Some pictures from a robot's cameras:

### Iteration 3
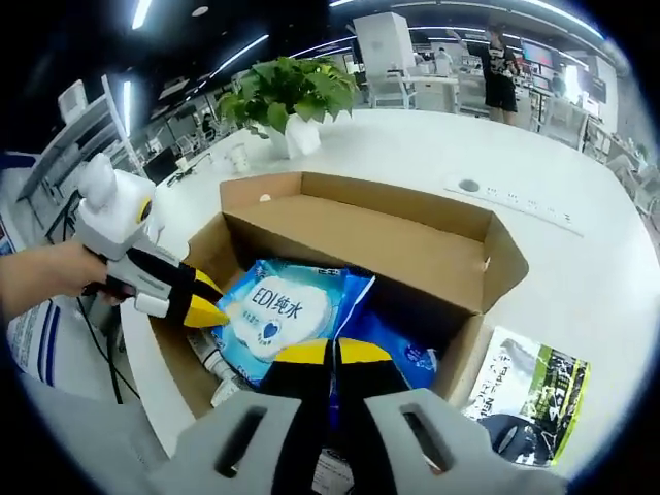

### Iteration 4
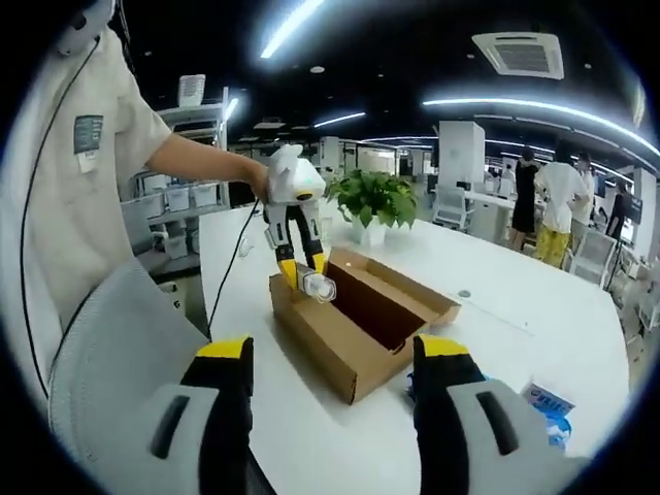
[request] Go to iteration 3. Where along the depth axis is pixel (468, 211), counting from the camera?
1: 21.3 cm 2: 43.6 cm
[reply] 1: 21.3 cm
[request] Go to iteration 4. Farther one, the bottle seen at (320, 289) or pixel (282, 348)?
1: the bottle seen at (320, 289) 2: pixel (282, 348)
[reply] 2: pixel (282, 348)
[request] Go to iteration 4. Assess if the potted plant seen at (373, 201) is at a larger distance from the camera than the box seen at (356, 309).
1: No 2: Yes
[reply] 2: Yes
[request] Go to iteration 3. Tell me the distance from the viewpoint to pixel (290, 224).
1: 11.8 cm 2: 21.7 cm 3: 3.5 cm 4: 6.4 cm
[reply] 2: 21.7 cm
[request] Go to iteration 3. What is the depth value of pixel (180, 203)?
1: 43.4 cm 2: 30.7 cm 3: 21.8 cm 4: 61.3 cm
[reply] 4: 61.3 cm
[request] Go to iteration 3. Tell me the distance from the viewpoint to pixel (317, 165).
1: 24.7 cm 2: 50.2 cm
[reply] 2: 50.2 cm
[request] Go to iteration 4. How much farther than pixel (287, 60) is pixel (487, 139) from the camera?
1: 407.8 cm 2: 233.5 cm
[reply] 2: 233.5 cm
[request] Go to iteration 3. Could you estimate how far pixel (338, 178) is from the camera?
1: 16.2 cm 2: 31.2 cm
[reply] 2: 31.2 cm
